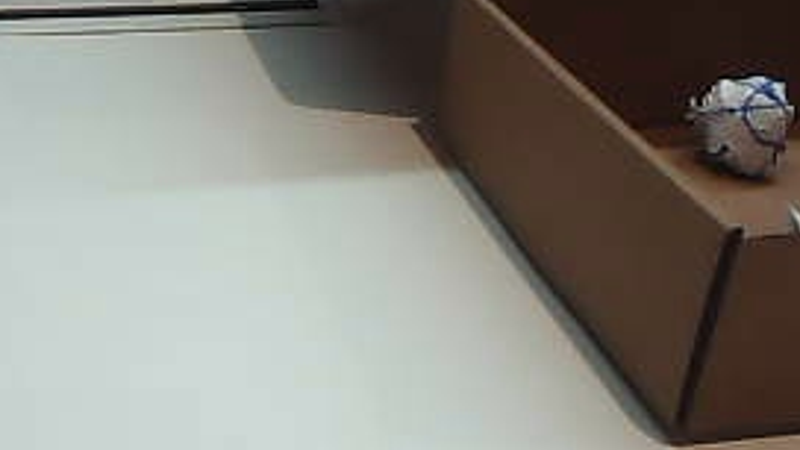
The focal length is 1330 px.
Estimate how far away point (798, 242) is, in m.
0.319
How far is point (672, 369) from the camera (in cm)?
34.7
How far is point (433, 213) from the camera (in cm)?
45.2
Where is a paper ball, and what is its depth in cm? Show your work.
Location: (739, 116)
Edge pixels: (741, 77), (741, 175)
Size in pixels = 175 - 77 = 98 px
Actual size ~ 3.4 cm
Distance from the camera = focal length * actual size / size in pixels = 1330 * 3.4 / 98 = 46.1 cm
